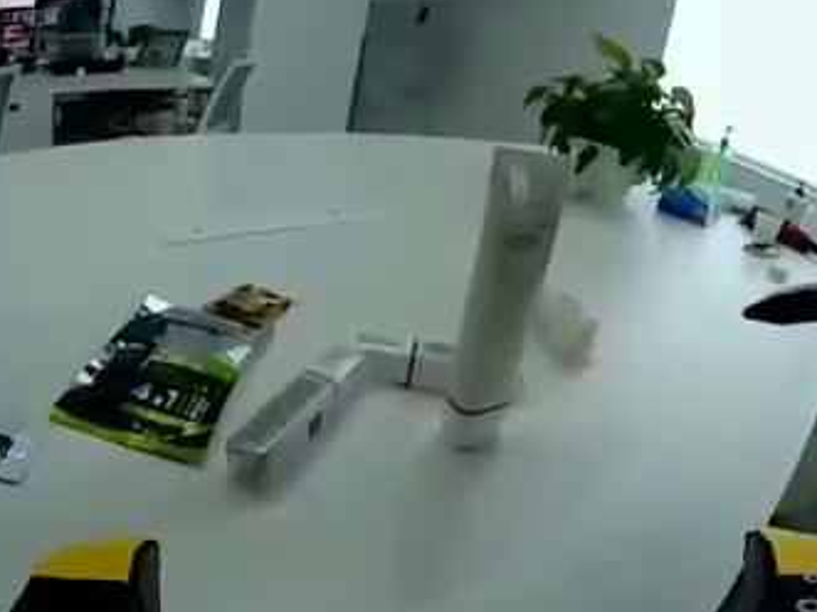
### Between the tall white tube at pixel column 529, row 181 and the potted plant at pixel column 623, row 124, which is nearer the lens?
Closer: the tall white tube

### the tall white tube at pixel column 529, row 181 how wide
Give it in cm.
I'd estimate 3.7 cm.

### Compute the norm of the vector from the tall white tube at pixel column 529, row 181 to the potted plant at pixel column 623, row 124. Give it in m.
Best guess: 0.848 m.

